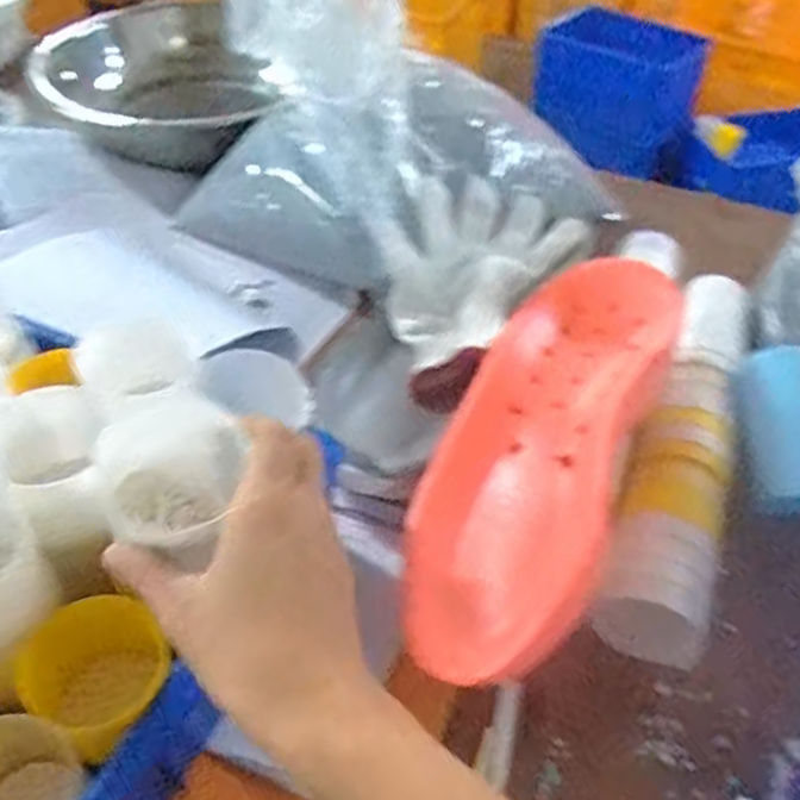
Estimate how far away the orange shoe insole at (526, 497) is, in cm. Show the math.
Opposite edges: (608, 257), (460, 687)
Real size ≈ 28.1 cm
Size in the image = √((608 - 460)² + (687 - 257)²) = 455 px
Focal length ≈ 790 px
Depth = focal length · real size / size in the image = 790 · 28.1 / 455 = 48.8 cm
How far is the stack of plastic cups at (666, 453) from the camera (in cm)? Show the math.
Opposite edges: (719, 274), (642, 658)
Real size ≈ 26.6 cm
Size in the image = √((719 - 642)² + (658 - 274)²) = 392 px
Depth = focal length · real size / size in the image = 790 · 26.6 / 392 = 53.6 cm
